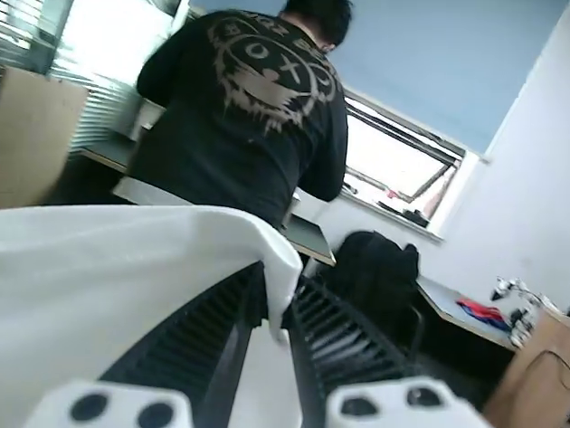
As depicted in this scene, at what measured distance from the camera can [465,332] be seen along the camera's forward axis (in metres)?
2.361

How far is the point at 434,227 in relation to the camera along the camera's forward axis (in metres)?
2.523

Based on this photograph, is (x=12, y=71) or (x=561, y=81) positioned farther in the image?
(x=561, y=81)

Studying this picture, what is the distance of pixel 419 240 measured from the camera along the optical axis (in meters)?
2.545

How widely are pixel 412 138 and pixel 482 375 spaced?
1.475m

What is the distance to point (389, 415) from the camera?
0.070 metres

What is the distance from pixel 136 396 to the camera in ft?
0.241

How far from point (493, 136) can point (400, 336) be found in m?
1.260

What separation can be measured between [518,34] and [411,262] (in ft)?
4.515

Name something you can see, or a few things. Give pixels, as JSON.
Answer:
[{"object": "white shirt", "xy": [105, 286]}]

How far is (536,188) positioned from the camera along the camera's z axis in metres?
2.451

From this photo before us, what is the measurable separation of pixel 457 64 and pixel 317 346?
2.449 meters

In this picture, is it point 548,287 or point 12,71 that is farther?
point 548,287

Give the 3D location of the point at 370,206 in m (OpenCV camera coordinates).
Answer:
(0.535, -0.045, 2.536)

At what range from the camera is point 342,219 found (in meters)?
2.571

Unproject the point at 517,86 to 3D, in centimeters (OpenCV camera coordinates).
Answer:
(128.3, -70.5, 222.8)

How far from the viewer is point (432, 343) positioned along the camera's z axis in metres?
2.396
